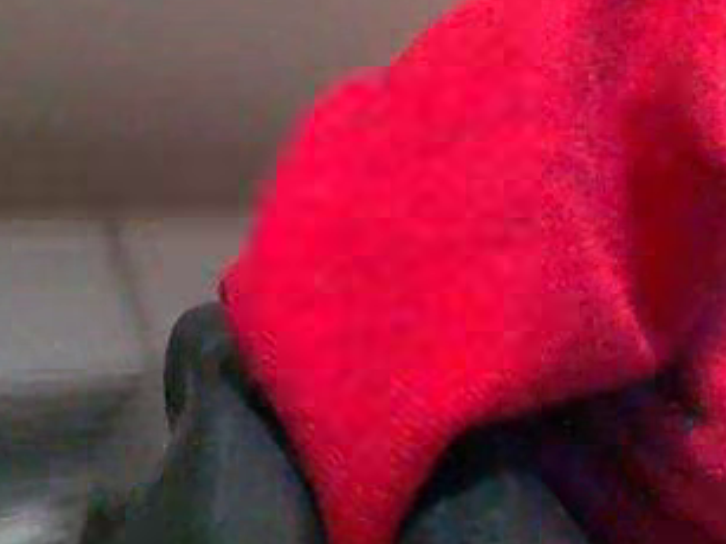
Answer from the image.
Prompt: depth of the spot at pixel (x=374, y=114)
Report lengths in mm.
Response: 76

Prompt: How far away from the viewer does the spot at pixel (x=230, y=443) sit? Report lengths in mm.
Response: 65

Prompt: What's the as-the-crow-flies distance from the spot at pixel (x=377, y=100) to the spot at pixel (x=424, y=62)? Report lengths in mm.
Response: 5

Prompt: What's the distance from my viewpoint to the spot at pixel (x=336, y=455)? Report lengths in mm.
Response: 64

Prompt: I'd like to know the distance between the spot at pixel (x=336, y=455) and the spot at pixel (x=374, y=114). Report lengths in mm.
Response: 27

Prompt: distance camera the spot at pixel (x=455, y=372)
Report lengths in mm.
Response: 64

